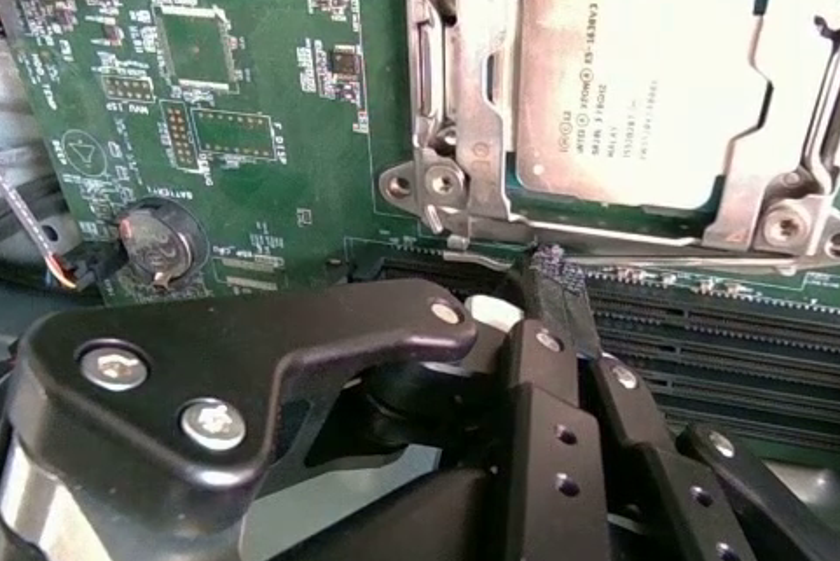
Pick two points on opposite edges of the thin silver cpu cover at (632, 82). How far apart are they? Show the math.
Actual size: about 4.4 cm
Edge pixels: (518, 76), (766, 89)
Size in pixels = sqrt((766 - 518)^2 + (89 - 76)^2) = 248 px
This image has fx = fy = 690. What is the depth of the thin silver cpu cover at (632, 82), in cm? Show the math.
Distance from the camera = focal length * actual size / size in pixels = 690 * 4.4 / 248 = 12.2 cm
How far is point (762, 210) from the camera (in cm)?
13.5
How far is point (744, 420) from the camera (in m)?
0.169
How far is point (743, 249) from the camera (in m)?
0.138
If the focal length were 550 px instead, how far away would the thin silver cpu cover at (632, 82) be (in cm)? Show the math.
Distance from the camera = focal length * actual size / size in pixels = 550 * 4.4 / 248 = 9.8 cm
